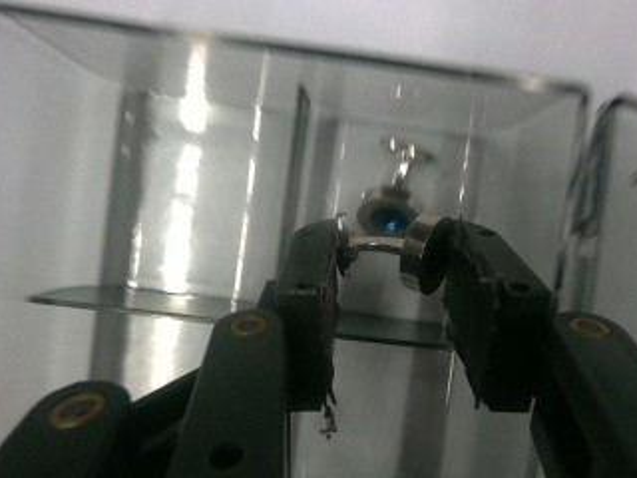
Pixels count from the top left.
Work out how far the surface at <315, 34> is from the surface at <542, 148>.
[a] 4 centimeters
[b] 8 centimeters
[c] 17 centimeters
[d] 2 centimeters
[b]
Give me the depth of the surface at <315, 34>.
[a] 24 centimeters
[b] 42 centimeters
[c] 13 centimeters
[c]
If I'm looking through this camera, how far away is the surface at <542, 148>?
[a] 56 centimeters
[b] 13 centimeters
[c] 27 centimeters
[b]
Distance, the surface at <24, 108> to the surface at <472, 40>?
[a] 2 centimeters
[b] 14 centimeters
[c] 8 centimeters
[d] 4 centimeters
[b]
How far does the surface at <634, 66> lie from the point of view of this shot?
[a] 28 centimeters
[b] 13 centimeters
[b]
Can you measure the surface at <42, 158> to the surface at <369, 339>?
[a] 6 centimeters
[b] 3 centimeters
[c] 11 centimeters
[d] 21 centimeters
[c]
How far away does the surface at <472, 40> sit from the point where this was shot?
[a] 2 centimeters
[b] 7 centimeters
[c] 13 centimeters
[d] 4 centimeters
[c]
